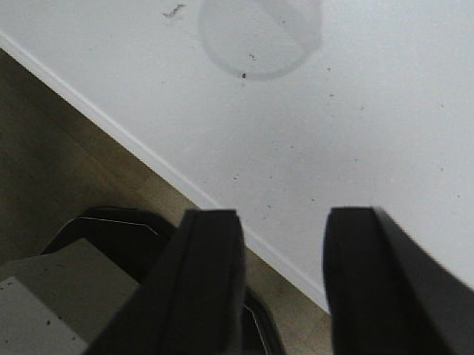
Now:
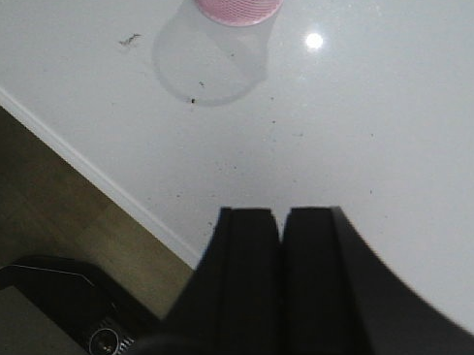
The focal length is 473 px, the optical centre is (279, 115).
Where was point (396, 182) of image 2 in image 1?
[470, 158]
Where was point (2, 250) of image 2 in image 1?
[71, 202]
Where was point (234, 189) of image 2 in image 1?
[292, 170]
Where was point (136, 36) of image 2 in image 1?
[180, 6]
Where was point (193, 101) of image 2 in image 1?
[244, 76]
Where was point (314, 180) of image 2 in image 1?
[377, 158]
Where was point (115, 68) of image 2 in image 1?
[161, 43]
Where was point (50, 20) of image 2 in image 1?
out of view
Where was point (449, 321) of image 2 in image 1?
on the gripper
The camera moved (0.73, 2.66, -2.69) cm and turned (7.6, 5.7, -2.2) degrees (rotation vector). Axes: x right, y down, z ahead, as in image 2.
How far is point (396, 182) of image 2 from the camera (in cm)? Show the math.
In image 1: (470, 158)
Lens distortion: small
Without the rotation = (470, 158) rotated by (-7.6, -5.7, 2.2) degrees = (418, 226)
Parallax in y = 226 − 182 = 44 px
Pixels from centre = 226 − 115 = 111 px
Depth = (focal length × move down − pixels from centre × move ahead) ÷ parallax = (473 × 2.66 − 111 × (-2.69)) ÷ 44 = (1258.18 − (-298.59)) ÷ 44 = 1556.77 ÷ 44 = 35.4 cm
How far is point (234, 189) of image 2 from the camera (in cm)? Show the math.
In image 1: (292, 170)
Lens distortion: small
Without the rotation = (292, 170) rotated by (-7.6, -5.7, 2.2) degrees = (241, 235)
Parallax in y = 235 − 189 = 46 px
Pixels from centre = 235 − 115 = 120 px
Depth = (focal length × move down − pixels from centre × move ahead) ÷ parallax = (473 × 2.66 − 120 × (-2.69)) ÷ 46 = (1258.18 − (-322.8)) ÷ 46 = 1580.98 ÷ 46 = 34.4 cm
